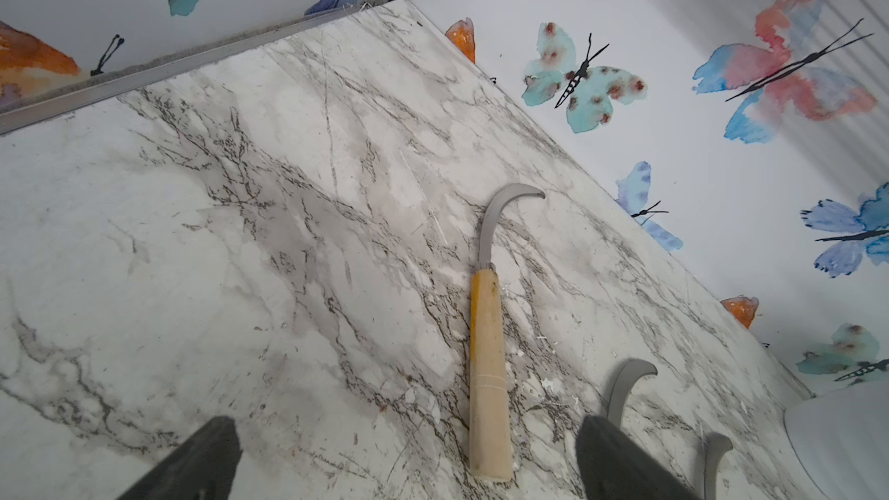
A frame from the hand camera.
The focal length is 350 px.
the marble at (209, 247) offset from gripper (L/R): left 11 centimeters
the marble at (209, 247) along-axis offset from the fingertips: 11 centimeters
